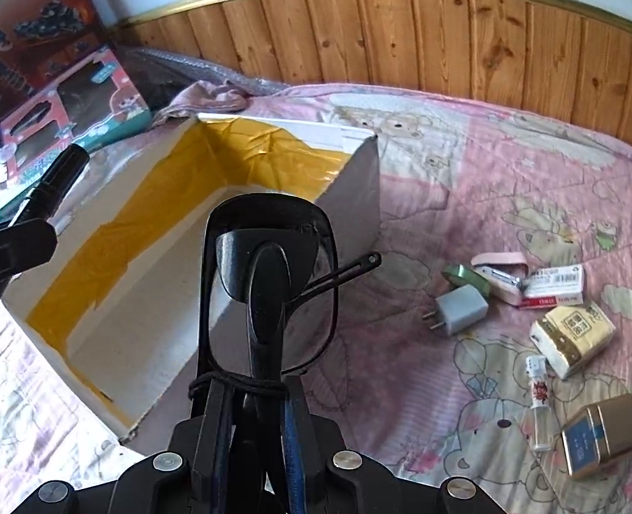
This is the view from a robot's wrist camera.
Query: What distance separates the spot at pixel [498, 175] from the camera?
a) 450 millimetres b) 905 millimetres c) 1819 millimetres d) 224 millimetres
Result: a
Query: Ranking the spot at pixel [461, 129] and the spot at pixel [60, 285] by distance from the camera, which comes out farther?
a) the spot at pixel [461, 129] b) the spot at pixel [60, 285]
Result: a
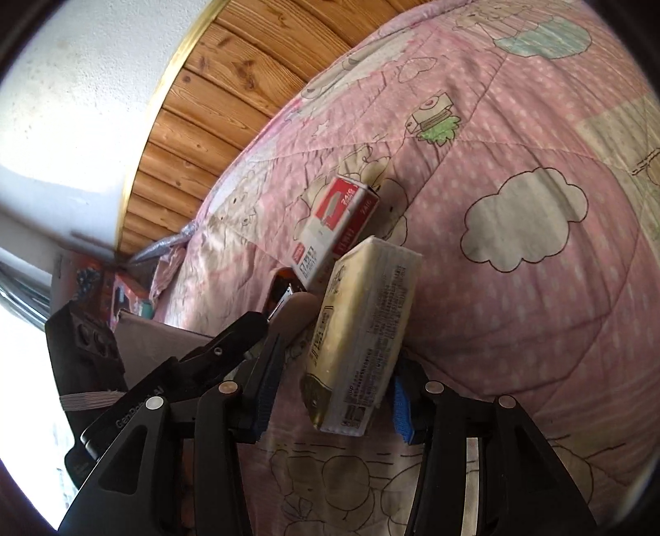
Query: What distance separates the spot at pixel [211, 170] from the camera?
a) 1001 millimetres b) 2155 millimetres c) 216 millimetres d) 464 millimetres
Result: d
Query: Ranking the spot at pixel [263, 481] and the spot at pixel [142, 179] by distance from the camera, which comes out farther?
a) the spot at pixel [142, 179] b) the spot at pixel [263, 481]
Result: a
